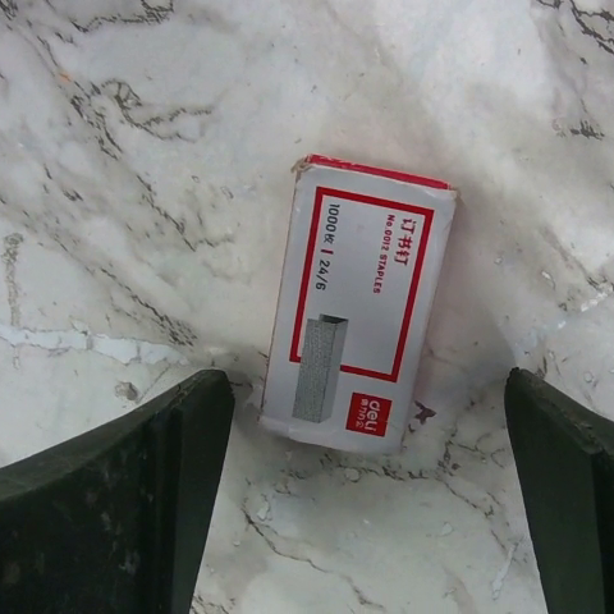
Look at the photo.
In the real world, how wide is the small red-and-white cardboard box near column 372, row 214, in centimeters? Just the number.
3.6
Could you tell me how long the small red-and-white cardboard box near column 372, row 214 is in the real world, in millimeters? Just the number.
71
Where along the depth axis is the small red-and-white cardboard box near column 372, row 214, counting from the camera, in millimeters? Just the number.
126
